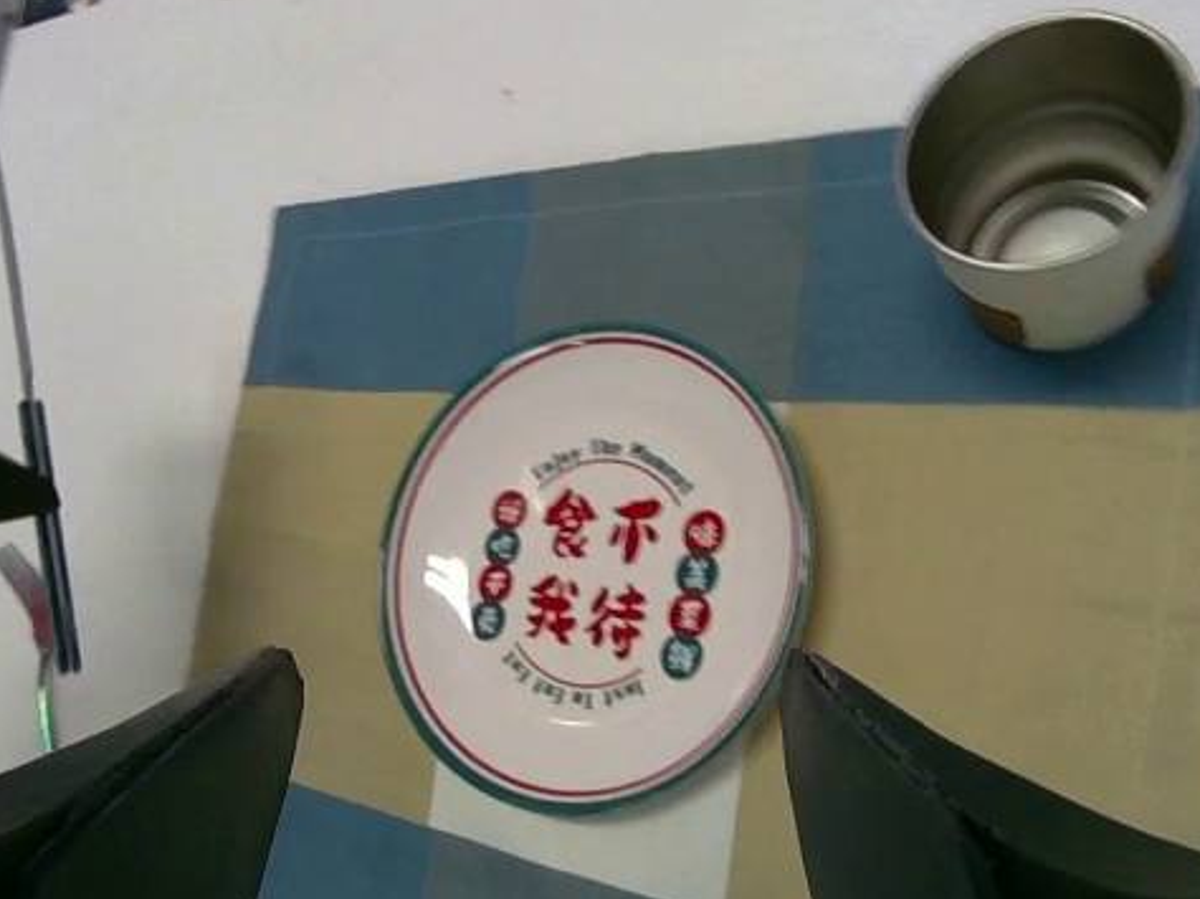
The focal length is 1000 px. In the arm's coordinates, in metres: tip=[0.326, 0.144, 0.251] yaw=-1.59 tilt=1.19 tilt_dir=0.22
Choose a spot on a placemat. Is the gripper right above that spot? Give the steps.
Placemat: pixel (1039, 520)
Going straight down, the gripper lands at: (906, 749)
Gap right in the picture ≈ 0.050 m
Gap up in the picture ≈ 0.075 m
Picture right, in the arm's axes = (cos(yaw), sin(yaw)) = (cos(-1.59), sin(-1.59)) = (-0.019, -1.000)
Picture up, in the arm's axes = (-sin(yaw), cos(yaw)) = (1.000, -0.019)
Move = gap right × picture right + gap up × picture up = 0.050 × (-0.019, -1.000) + 0.075 × (1.000, -0.019) = (0.074, -0.051) m
Goal = tip + move = (0.326, 0.144) + (0.074, -0.051) = (0.400, 0.093) m
Distance to move = √(0.074² + (-0.051)²) = 0.090 m
Lined up (within 0.02 m)? 0.090 ≥ 0.02, so no
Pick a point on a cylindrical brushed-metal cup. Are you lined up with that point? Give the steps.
Cylindrical brushed-metal cup: pixel (1049, 148)
Going straight down, the gripper lands at: (906, 749)
Gap right in the picture ≈ 0.067 m
Gap up in the picture ≈ 0.195 m
Picture right, in the arm's axes = (cos(yaw), sin(yaw)) = (cos(-1.59), sin(-1.59)) = (-0.019, -1.000)
Picture up, in the arm's axes = (-sin(yaw), cos(yaw)) = (1.000, -0.019)
Move = gap right × picture right + gap up × picture up = 0.067 × (-0.019, -1.000) + 0.195 × (1.000, -0.019) = (0.194, -0.071) m
Goal = tip + move = (0.326, 0.144) + (0.194, -0.071) = (0.520, 0.073) m
Distance to move = √(0.194² + (-0.071)²) = 0.207 m
Lined up (within 0.02 m)? 0.207 ≥ 0.02, so no
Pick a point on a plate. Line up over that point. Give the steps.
Plate: pixel (598, 535)
Going straight down, the gripper lands at: (906, 749)
Gap right in the picture ≈ -0.119 m
Gap up in the picture ≈ 0.090 m
Picture right, in the arm's axes = (cos(yaw), sin(yaw)) = (cos(-1.59), sin(-1.59)) = (-0.019, -1.000)
Picture up, in the arm's axes = (-sin(yaw), cos(yaw)) = (1.000, -0.019)
Move = gap right × picture right + gap up × picture up = -0.119 × (-0.019, -1.000) + 0.090 × (1.000, -0.019) = (0.092, 0.117) m
Goal = tip + move = (0.326, 0.144) + (0.092, 0.117) = (0.418, 0.261) m
Distance to move = √(0.092² + 0.117²) = 0.149 m
Lined up before moving (within 0.02 m)? 0.149 ≥ 0.02, so no
